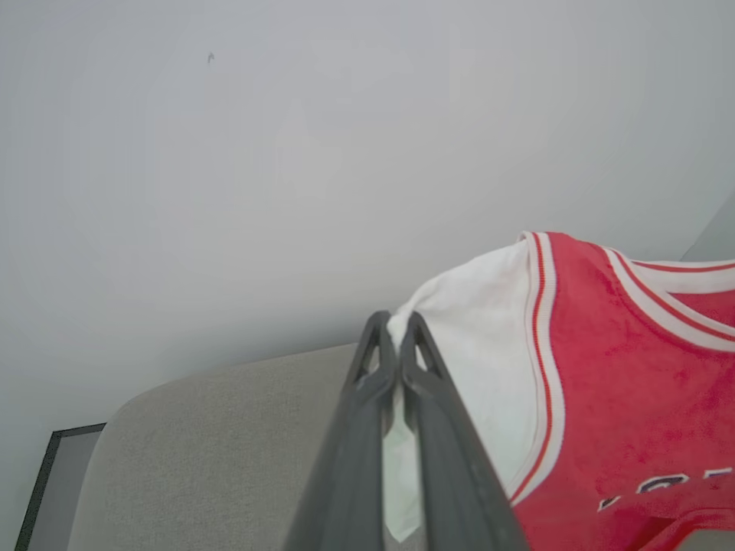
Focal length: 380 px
Input: what is distance of the spot at 47,152 to the camera
(in inches) Reply in plain English.
Output: 15.1 inches from the camera.
Input: Say the depth of the spot at 291,454. (in inches) Reply in plain English.
Output: I'd say 16.7 inches.
Input: How far apart are the spot at 615,194 and the spot at 251,285 in real space, point to point in inches? Reply in plain English.
Output: I'd say 21.0 inches.
Input: Tell me if the spot at 631,239 is nearer to the camera than 50 inches. Reply YES or NO.
Output: YES
